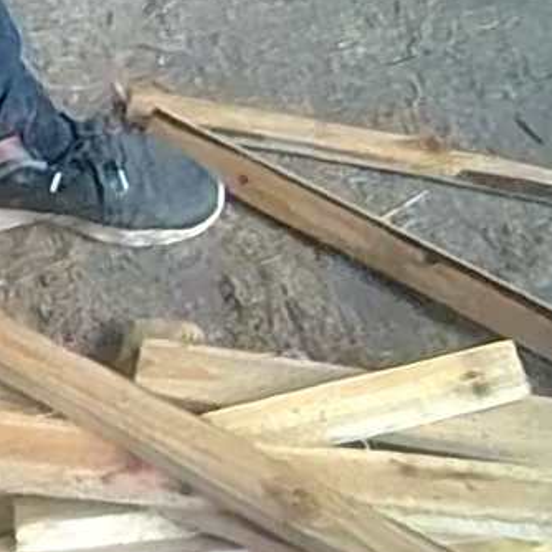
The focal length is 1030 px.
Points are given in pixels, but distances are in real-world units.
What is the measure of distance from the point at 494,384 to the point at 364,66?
18.48 inches

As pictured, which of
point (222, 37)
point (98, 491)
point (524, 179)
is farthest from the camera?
point (222, 37)

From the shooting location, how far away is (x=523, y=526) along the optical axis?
66.8 centimetres

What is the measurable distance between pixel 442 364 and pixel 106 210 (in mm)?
300

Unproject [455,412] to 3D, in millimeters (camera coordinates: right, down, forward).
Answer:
(129, 98, 755)

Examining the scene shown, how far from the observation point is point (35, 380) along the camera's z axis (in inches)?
27.37

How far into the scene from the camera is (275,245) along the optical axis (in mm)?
922

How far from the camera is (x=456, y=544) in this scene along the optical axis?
65.0cm

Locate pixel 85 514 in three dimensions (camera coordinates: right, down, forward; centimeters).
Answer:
(-12.0, 15.0, 65.1)

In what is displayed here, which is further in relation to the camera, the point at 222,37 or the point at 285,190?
the point at 222,37

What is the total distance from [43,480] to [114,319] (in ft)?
0.73

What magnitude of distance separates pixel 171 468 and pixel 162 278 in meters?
0.26

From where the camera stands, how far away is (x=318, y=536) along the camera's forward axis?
2.039 feet

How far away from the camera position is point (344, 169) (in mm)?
989

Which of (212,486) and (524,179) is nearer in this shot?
(212,486)

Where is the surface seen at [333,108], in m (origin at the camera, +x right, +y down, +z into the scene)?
(0.057, -0.169, 1.036)

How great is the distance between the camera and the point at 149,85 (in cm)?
102.3

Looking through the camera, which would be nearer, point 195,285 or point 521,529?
point 521,529

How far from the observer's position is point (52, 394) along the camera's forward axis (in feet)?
2.26

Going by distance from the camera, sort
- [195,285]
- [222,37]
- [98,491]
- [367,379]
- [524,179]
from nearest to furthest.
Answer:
[98,491]
[367,379]
[195,285]
[524,179]
[222,37]

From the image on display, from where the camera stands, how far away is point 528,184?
1.00m

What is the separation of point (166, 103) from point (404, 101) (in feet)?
0.80

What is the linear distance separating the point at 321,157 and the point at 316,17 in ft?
0.81
